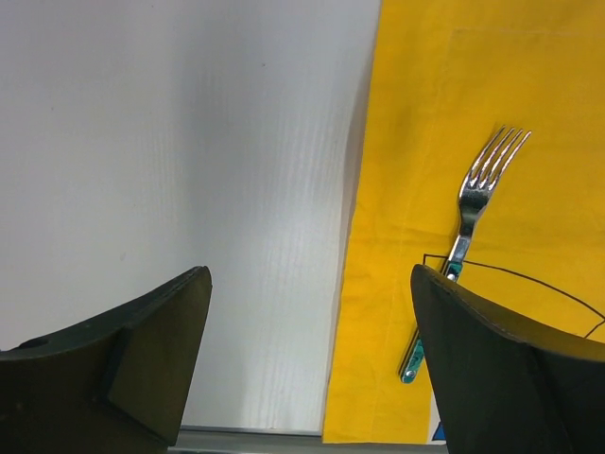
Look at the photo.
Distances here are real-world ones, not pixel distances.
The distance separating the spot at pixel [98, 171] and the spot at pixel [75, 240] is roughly 57 millimeters.
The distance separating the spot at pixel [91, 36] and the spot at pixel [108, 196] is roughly 100 millimeters.
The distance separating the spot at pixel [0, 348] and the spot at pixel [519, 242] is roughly 414 millimeters.
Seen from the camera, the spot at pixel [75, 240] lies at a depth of 265 millimeters.
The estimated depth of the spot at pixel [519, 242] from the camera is 274 millimeters.
